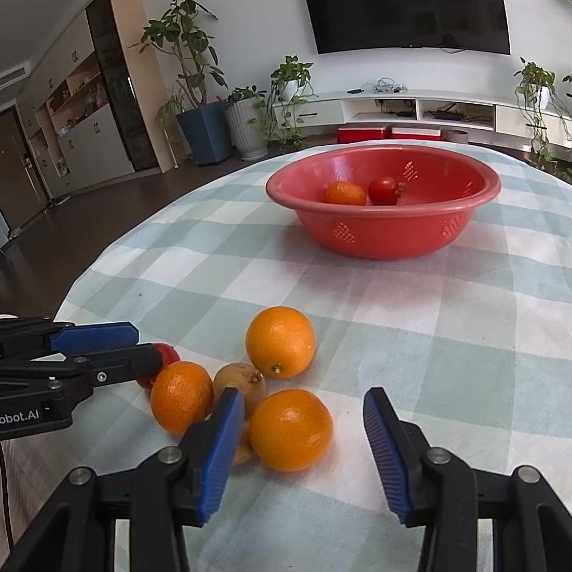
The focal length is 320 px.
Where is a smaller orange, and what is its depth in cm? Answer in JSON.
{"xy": [340, 192], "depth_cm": 28.3}
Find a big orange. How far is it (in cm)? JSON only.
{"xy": [181, 393], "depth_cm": 14.4}
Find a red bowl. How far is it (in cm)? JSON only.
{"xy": [446, 182], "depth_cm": 27.1}
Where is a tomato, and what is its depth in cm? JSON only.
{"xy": [169, 351], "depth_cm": 18.2}
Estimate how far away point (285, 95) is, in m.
1.85
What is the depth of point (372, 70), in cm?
168.6
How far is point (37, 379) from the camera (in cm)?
9.5
